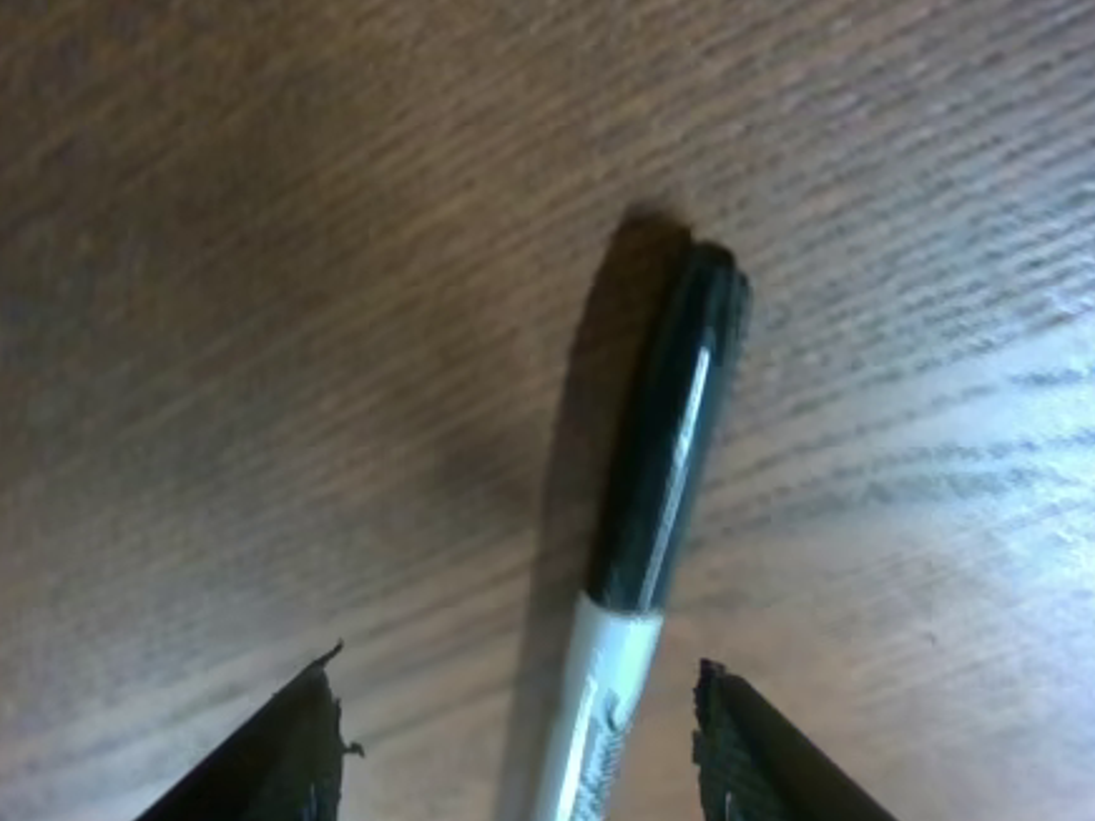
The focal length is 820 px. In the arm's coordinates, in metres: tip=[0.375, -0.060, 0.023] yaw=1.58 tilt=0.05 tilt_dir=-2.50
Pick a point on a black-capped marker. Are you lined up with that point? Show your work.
Black-capped marker: pixel (661, 443)
Spot straight below the gripper: (529, 555)
Error right in the image ≈ 0.017 m
Error up in the image ≈ 0.022 m
Image right, in the arm's axes = (cos(yaw), sin(yaw)) = (cos(1.58), sin(1.58)) = (-0.009, 1.000)
Image up, in the arm's axes = (-sin(yaw), cos(yaw)) = (-1.000, -0.009)
Move = error right × image right + error up × image up = 0.017 × (-0.009, 1.000) + 0.022 × (-1.000, -0.009) = (-0.022, 0.017) m
Goal = tip + move = (0.375, -0.060) + (-0.022, 0.017) = (0.353, -0.043) m
Distance to move = √((-0.022)² + 0.017²) = 0.028 m
Lined up (within 0.02 m)? 0.028 ≥ 0.02, so no
